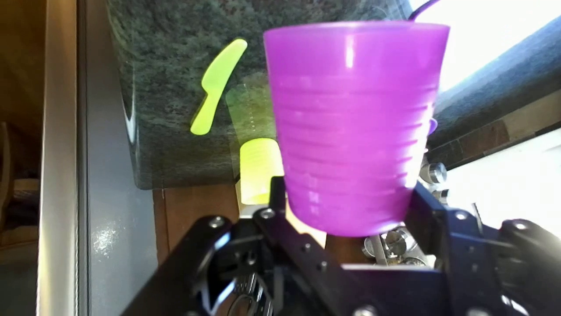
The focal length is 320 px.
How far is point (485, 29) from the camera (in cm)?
31.9
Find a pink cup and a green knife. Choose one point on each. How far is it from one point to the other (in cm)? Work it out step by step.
Pink cup: at (350, 123), depth ≈ 11.3 cm
Green knife: at (218, 88), depth ≈ 31.9 cm
Gap in the image plane ≈ 10.5 cm
Depth gap = 31.9 - 11.3 = 20.6 cm
Distance = √(gap in the image plane² + depth gap²) = √(10.5² + 20.6²) = 23.1 cm
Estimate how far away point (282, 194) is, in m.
0.143
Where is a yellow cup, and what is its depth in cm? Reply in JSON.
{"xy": [259, 171], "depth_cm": 44.7}
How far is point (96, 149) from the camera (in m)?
0.652
